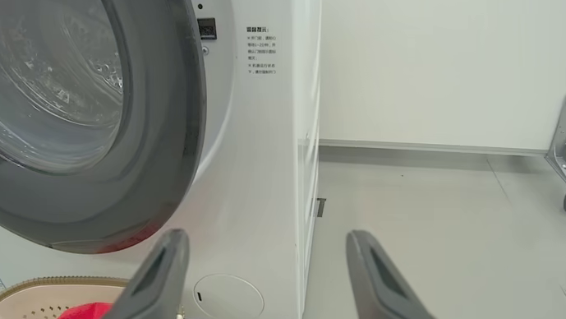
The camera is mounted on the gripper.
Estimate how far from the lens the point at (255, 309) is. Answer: approx. 567 millimetres
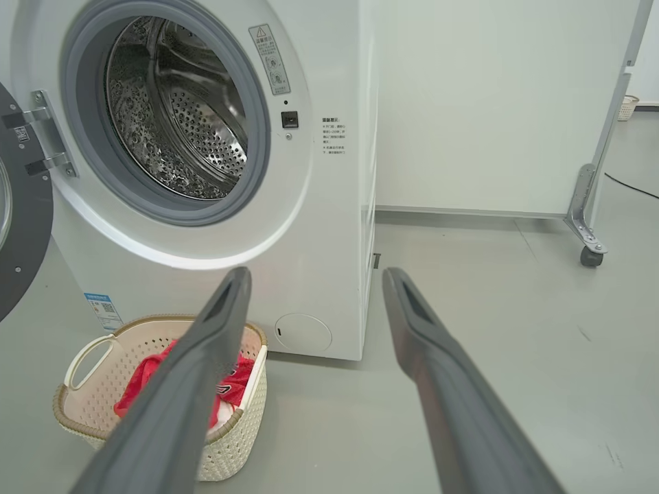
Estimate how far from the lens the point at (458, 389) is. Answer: approx. 70 millimetres
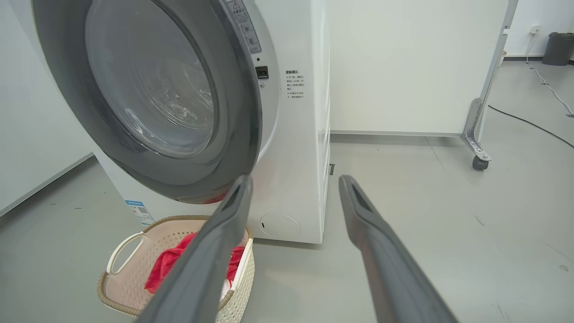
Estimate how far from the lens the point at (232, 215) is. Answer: approx. 82 millimetres
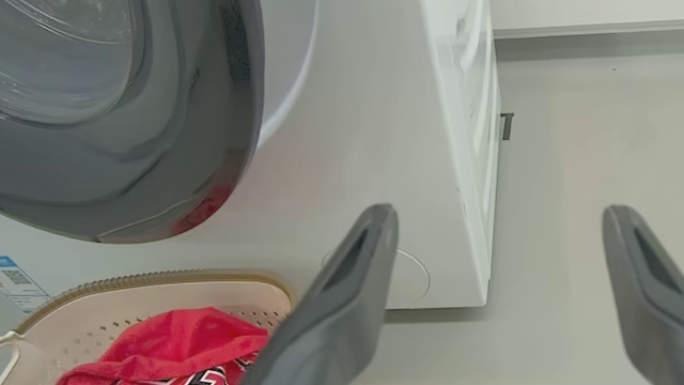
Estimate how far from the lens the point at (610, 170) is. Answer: approx. 692 millimetres
